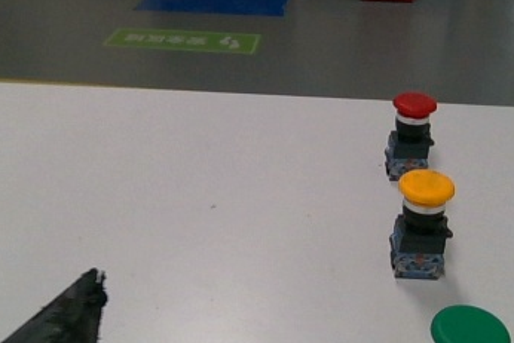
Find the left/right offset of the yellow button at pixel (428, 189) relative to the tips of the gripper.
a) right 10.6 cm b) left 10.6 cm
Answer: a
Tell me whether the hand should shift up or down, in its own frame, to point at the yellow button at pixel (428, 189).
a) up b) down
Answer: b
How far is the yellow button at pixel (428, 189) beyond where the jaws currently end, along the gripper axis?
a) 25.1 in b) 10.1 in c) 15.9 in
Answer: b
